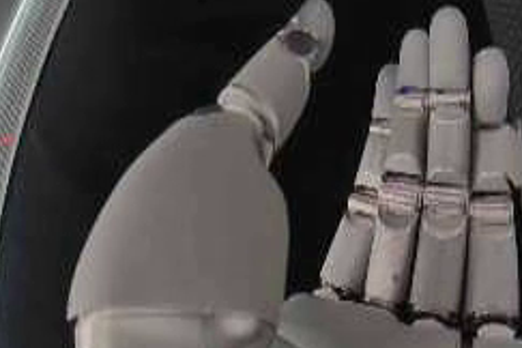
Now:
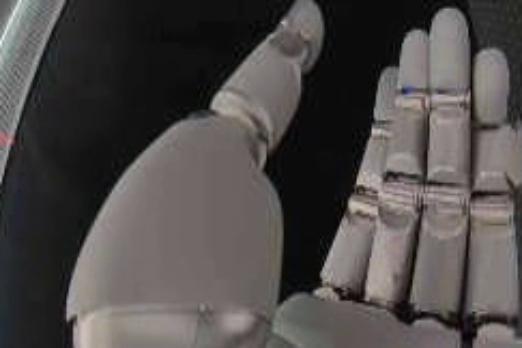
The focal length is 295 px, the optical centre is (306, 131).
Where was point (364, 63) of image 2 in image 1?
[366, 61]
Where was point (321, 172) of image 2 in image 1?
[329, 169]
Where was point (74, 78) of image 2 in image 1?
[77, 79]
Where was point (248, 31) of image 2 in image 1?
[252, 26]
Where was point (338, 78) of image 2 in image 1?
[345, 72]
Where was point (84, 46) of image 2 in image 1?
[87, 47]
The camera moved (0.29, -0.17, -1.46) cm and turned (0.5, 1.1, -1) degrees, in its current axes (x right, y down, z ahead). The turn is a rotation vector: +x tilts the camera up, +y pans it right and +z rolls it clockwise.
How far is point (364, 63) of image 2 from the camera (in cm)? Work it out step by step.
Match in image 1: (366, 61)
Lens distortion: too large to triangulate
Estimated depth ≈ 62.8 cm
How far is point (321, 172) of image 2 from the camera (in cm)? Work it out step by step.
Match in image 1: (329, 169)
Lens distortion: too large to triangulate
Estimated depth ≈ 58.4 cm
